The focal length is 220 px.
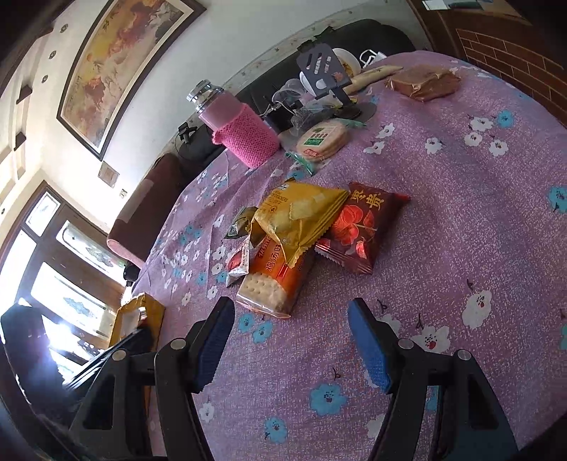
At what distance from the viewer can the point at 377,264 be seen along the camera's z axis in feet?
0.468

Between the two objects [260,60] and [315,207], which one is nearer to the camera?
[315,207]

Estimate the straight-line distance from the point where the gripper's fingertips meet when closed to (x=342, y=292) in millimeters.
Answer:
44

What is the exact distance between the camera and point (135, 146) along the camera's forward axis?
5.192 feet

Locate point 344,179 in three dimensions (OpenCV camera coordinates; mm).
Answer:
(55, -64, 208)

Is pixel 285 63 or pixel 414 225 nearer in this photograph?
pixel 414 225

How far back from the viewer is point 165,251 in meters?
0.400

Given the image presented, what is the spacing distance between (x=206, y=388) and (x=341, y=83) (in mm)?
405

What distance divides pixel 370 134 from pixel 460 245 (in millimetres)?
180

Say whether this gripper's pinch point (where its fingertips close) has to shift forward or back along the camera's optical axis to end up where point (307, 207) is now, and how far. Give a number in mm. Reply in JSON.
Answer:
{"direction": "forward", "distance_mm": 21}

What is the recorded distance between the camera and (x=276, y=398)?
132 millimetres

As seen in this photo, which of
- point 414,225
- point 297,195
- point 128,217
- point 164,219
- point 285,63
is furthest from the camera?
point 164,219

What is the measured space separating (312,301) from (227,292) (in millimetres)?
113

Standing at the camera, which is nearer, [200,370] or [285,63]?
[200,370]

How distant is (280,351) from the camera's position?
155 millimetres

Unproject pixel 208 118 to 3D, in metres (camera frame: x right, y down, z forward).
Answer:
(-0.132, -0.205, 0.297)

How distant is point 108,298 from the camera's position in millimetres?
2281

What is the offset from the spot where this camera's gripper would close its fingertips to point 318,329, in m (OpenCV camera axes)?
(0.019, 0.025, 0.018)

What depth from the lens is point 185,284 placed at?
313 mm

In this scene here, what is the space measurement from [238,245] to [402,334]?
21.3 cm

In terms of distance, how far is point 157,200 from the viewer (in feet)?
4.693

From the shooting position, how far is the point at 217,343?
0.295 feet

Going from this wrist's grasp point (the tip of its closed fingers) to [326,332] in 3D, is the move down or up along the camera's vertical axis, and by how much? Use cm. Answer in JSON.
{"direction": "down", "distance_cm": 2.5}

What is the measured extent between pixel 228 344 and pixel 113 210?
3.213m

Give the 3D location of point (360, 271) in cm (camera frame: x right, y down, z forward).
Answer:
(4.7, 1.8, 13.9)

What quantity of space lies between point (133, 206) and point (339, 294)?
162.0 cm

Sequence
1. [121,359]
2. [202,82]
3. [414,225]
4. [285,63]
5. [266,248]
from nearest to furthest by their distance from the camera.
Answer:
[121,359]
[414,225]
[266,248]
[202,82]
[285,63]
